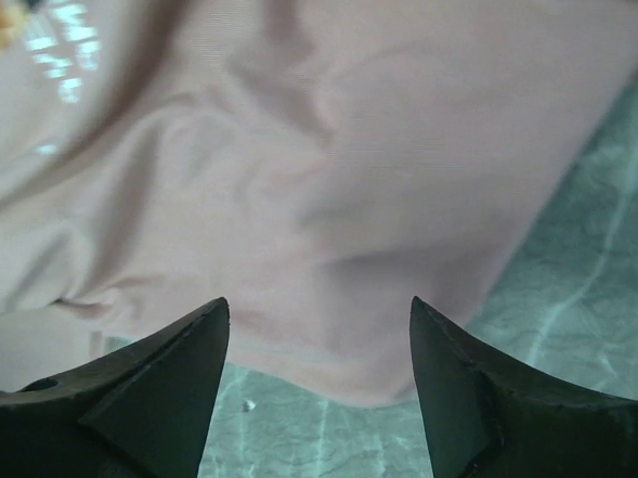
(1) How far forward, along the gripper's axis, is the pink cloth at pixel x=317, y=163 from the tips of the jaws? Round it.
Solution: 0.07 metres
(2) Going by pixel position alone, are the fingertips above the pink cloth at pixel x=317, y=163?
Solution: no
